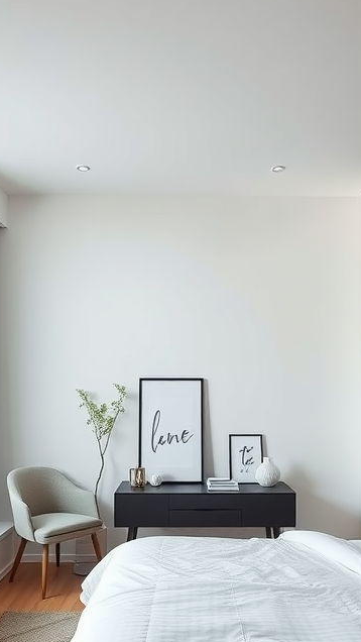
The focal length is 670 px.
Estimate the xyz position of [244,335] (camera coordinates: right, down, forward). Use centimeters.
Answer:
(48, 11, 498)

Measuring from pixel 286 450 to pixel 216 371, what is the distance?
0.78m

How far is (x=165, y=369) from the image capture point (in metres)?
4.98

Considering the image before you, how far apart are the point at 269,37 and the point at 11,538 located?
3.74 meters

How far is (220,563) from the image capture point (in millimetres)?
2923

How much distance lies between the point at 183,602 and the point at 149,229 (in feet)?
10.4

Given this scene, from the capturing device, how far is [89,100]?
11.3 ft

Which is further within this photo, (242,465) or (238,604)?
(242,465)

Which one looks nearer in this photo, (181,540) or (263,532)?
(181,540)

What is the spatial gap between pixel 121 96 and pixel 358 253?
2355 millimetres

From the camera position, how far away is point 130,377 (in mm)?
4983

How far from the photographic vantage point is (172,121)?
3.69 metres

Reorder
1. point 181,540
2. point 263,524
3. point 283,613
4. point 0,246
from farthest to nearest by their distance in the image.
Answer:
point 0,246, point 263,524, point 181,540, point 283,613

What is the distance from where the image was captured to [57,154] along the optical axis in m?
4.26

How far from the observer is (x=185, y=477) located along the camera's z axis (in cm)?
481

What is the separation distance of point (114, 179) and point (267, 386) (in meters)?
1.82

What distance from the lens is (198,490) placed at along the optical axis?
448 cm

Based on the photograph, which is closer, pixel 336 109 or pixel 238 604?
pixel 238 604

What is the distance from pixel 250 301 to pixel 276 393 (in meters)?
0.71

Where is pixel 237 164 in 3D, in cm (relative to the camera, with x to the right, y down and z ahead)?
(36, -99, 434)

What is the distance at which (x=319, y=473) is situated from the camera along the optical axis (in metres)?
4.83

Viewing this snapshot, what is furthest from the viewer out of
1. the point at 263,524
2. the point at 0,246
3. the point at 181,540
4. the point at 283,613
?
the point at 0,246

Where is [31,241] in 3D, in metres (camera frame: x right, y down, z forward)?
(-1.10, -0.58, 5.10)
